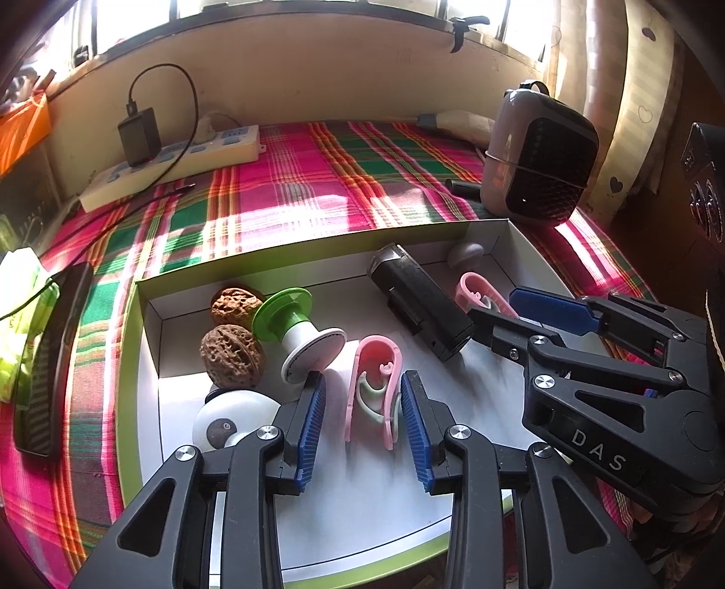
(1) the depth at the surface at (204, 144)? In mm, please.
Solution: 248 millimeters.
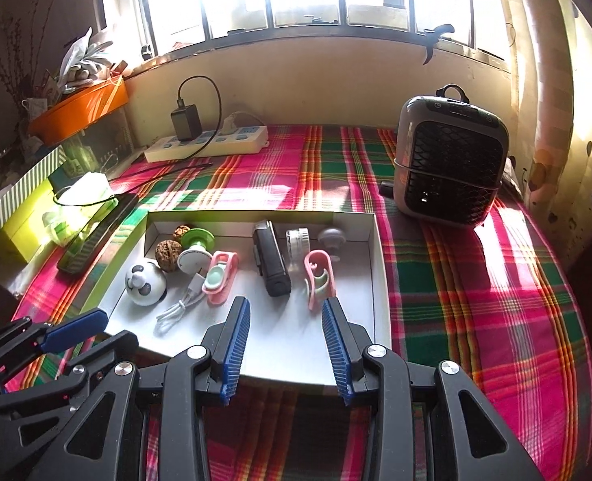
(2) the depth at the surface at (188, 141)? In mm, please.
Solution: 426 millimeters.
